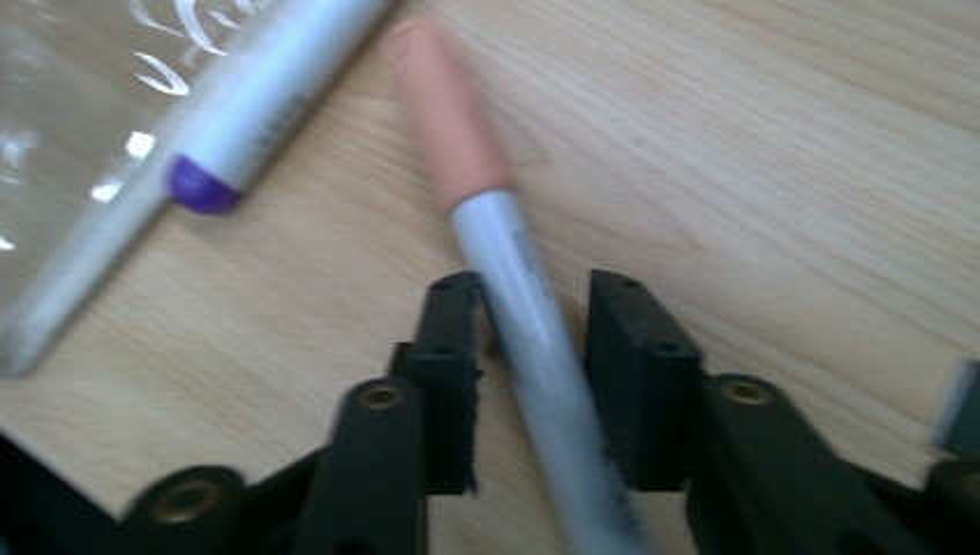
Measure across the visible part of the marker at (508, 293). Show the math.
Actual size ≈ 1.3 cm
Edge pixels: (487, 302), (547, 279)
Size in pixels = √((547 - 487)² + (302 - 279)²) = 64 px
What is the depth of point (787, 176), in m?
0.116
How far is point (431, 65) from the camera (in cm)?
12.1
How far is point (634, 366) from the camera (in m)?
0.072
